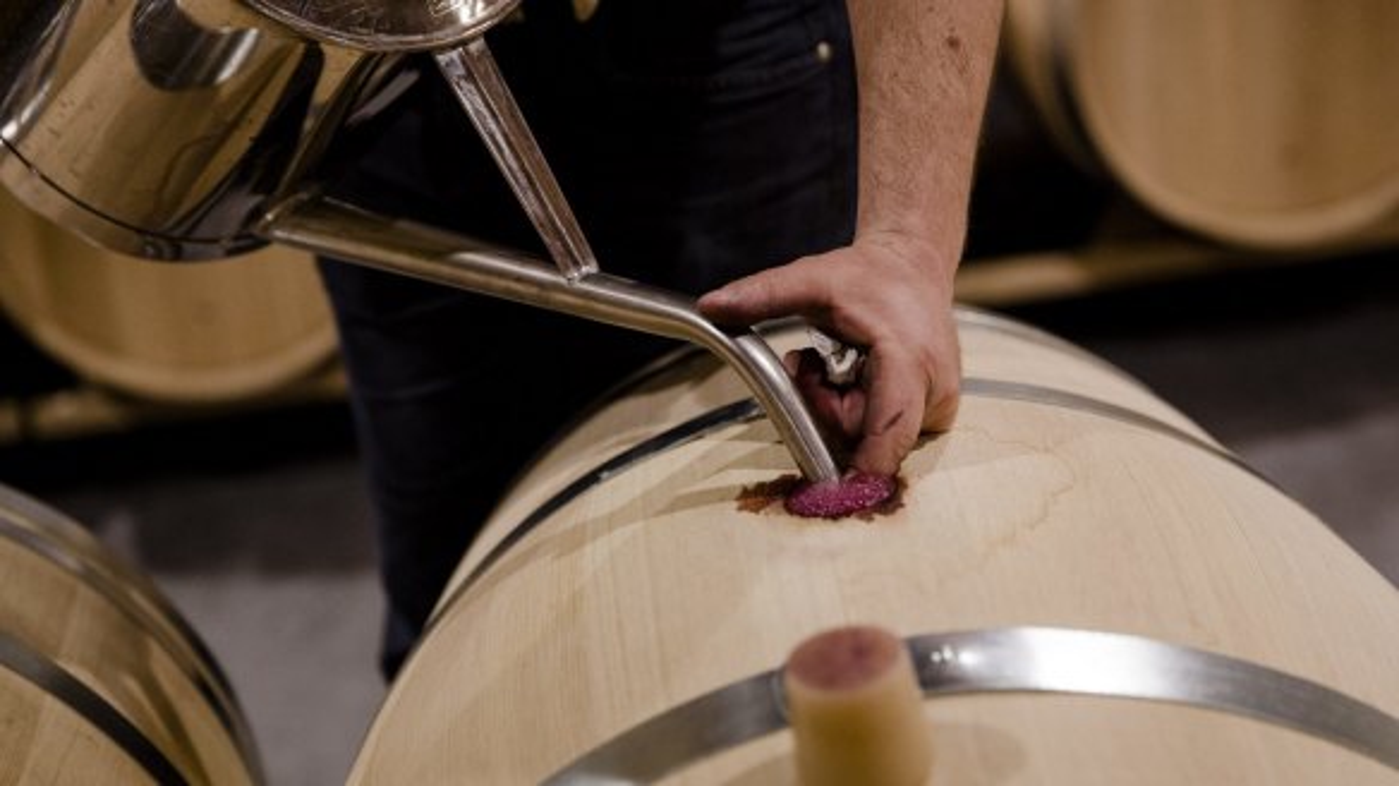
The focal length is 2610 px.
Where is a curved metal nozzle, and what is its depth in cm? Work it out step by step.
Pixel: (549, 293)
Endpoints: (291, 202), (837, 470)
Apparent size = √((837 - 291)² + (470 - 202)²) = 608 px
Real size ≈ 32.0 cm
Depth = focal length × real size / apparent size = 2610 × 32.0 / 608 = 137.4 cm
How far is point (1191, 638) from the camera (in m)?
1.212
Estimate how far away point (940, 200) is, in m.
1.395
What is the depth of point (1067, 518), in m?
1.271
